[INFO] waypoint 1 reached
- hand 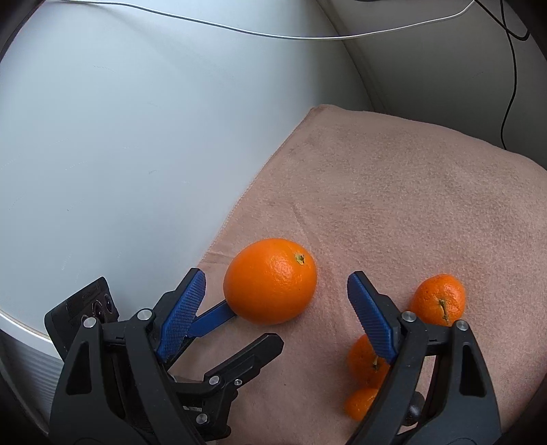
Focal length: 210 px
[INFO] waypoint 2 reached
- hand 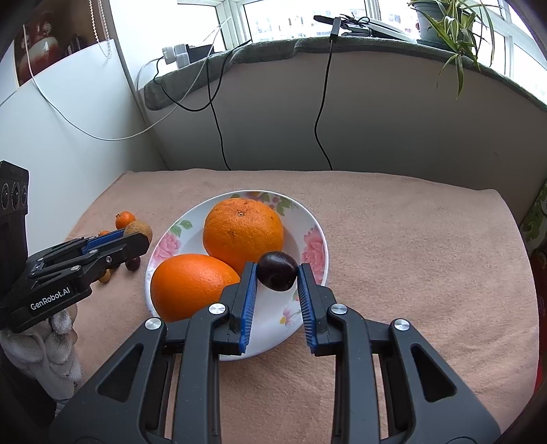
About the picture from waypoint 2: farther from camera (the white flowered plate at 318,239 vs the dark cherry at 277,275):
the white flowered plate
